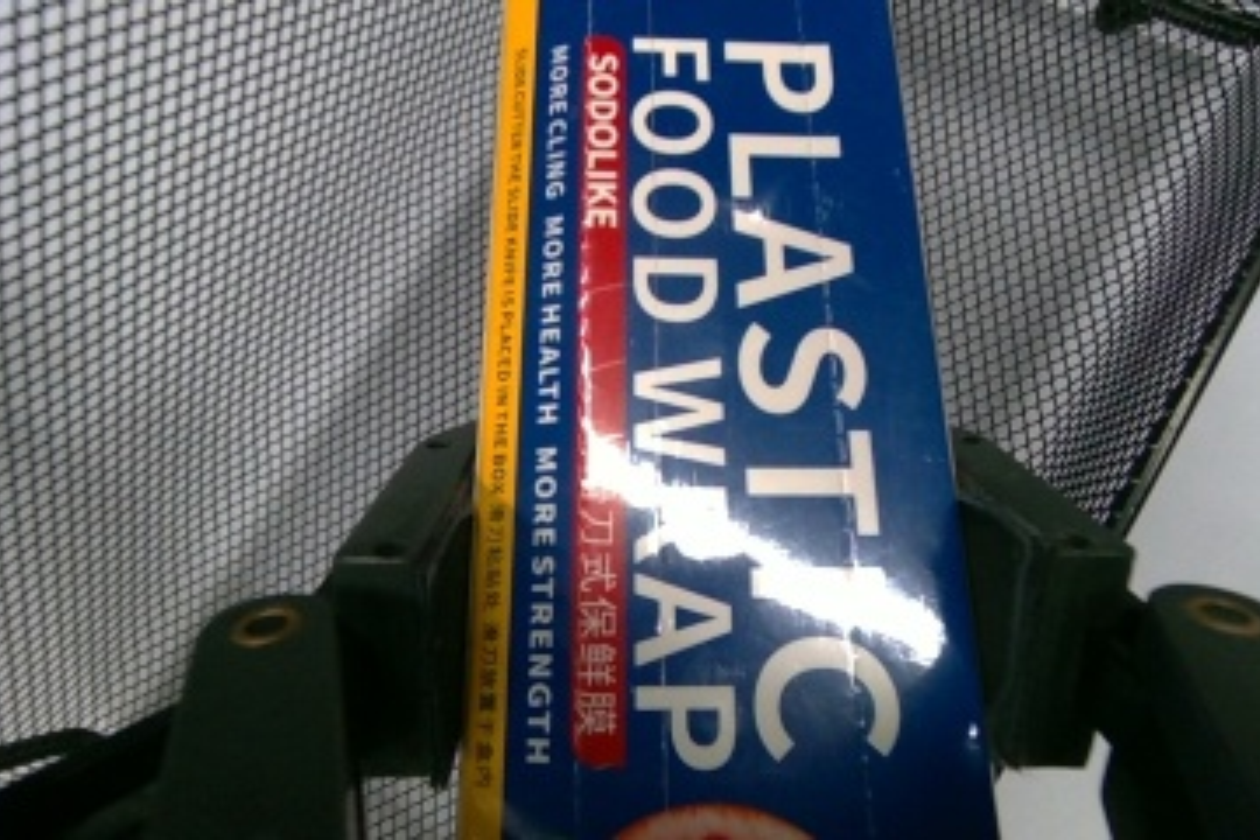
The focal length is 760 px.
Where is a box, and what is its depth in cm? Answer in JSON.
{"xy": [722, 673], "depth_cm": 7.2}
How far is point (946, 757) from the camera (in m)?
0.07
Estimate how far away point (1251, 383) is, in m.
0.18
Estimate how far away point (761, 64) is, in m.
0.09
